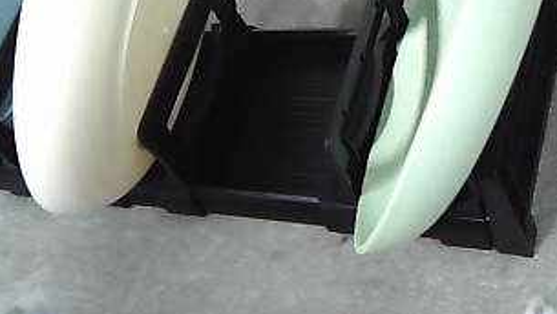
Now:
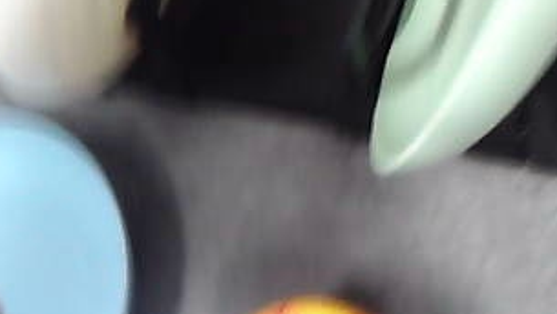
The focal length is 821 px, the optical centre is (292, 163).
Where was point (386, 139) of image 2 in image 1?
[365, 222]
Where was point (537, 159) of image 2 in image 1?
[503, 241]
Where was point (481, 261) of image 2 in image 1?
out of view
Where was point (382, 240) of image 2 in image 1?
out of view
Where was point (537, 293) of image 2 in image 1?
out of view
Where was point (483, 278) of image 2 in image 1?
out of view
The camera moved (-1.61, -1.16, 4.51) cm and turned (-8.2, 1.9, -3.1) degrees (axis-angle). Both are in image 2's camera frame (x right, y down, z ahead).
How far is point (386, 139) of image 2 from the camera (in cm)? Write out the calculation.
Same point in image 1: (365, 222)
Lens distortion: small
Corrected for the turn = (365, 222) rotated by (8.2, -1.9, 3.1) degrees = (337, 107)
Parallax in x = 337 - 386 = -49 px
Pixels from centre = 337 - 292 = 45 px
Depth = (focal length * move right - pixels from centre * move ahead) / parallax = (821 * (-1.61) - 45 * 4.51) / (-49) = (-1321.81 - 202.95) / (-49) = -1524.76 / (-49) = 31.1 cm
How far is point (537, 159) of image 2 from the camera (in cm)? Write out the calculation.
Same point in image 1: (503, 241)
Lens distortion: small
Corrected for the turn = (503, 241) rotated by (8.2, -1.9, 3.1) degrees = (472, 134)
Parallax in x = 472 - 537 = -65 px
Pixels from centre = 472 - 292 = 180 px
Depth = (focal length * move right - pixels from centre * move ahead) / parallax = (821 * (-1.61) - 180 * 4.51) / (-65) = (-1321.81 - 811.8) / (-65) = -2133.61 / (-65) = 32.8 cm
